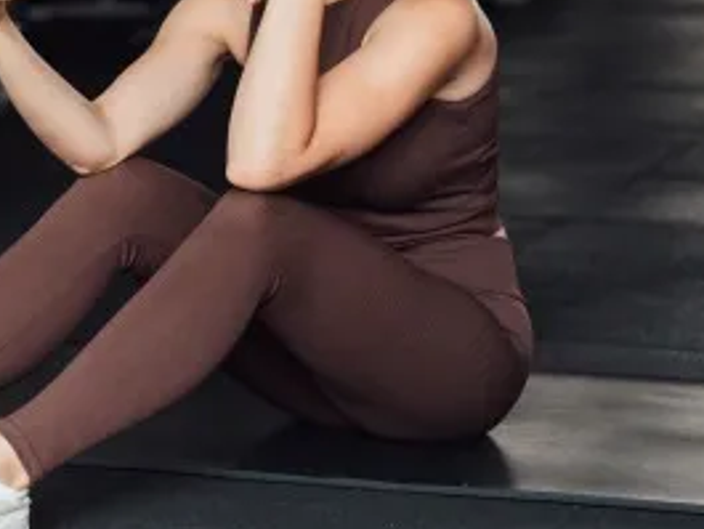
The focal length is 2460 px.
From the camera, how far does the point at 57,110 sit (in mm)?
2262

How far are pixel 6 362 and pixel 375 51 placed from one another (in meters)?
0.43

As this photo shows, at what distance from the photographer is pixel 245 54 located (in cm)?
238

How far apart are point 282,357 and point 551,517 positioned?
306mm

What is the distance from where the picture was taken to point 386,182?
2.30 metres

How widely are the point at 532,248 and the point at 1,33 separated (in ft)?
5.47

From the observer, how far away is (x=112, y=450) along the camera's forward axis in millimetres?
2483

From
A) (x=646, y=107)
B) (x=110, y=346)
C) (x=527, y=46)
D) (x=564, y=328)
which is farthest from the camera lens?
(x=527, y=46)

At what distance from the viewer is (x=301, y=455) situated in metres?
2.44

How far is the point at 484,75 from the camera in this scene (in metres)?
2.31

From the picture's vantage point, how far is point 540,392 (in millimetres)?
2711

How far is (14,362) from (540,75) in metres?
3.73

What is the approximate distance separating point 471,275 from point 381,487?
0.22 m

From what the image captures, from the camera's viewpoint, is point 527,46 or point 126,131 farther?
point 527,46

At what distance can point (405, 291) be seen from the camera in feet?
7.25

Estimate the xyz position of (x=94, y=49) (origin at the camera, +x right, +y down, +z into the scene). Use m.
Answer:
(-0.65, -0.54, 6.15)

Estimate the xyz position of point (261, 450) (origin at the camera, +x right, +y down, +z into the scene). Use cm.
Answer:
(-9, 19, 247)

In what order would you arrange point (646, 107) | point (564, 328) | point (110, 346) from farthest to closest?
point (646, 107)
point (564, 328)
point (110, 346)

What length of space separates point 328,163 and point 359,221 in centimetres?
19

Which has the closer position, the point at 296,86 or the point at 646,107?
the point at 296,86

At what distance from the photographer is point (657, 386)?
109 inches

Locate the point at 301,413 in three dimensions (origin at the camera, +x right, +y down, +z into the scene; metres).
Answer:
(-0.05, 0.15, 2.46)

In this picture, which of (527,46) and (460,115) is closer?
(460,115)
